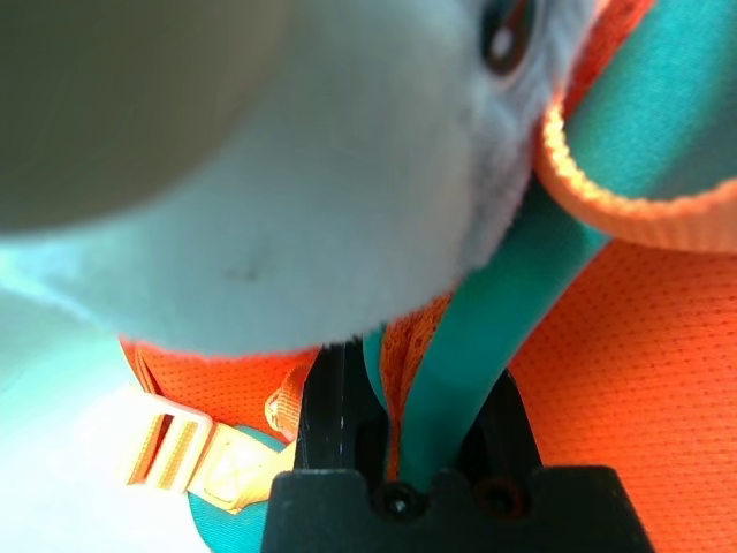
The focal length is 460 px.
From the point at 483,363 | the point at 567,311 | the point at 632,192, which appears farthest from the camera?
the point at 567,311

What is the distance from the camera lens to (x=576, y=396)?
107 millimetres

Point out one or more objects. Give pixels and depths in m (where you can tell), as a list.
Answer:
- plush fish (334, 219)
- backpack (484, 335): 0.071 m

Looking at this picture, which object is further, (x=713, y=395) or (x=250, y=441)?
(x=250, y=441)

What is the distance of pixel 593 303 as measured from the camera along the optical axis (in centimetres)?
9.8

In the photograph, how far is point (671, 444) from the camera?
10.3cm

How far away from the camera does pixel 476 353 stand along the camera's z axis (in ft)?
0.237

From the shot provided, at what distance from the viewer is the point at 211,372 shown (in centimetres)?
13.2

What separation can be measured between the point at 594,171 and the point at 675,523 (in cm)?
10.5

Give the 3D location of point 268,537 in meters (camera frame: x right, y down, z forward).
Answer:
(-0.013, 0.035, 0.061)

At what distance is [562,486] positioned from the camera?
65 millimetres

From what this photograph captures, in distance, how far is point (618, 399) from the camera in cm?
10.3

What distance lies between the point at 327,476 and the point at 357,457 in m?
0.011

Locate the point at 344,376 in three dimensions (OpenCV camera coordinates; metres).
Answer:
(-0.003, 0.020, 0.090)

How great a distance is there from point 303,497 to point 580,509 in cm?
3.9

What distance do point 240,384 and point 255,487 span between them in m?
0.030

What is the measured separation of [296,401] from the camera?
0.121 metres

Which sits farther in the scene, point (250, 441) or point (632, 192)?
point (250, 441)
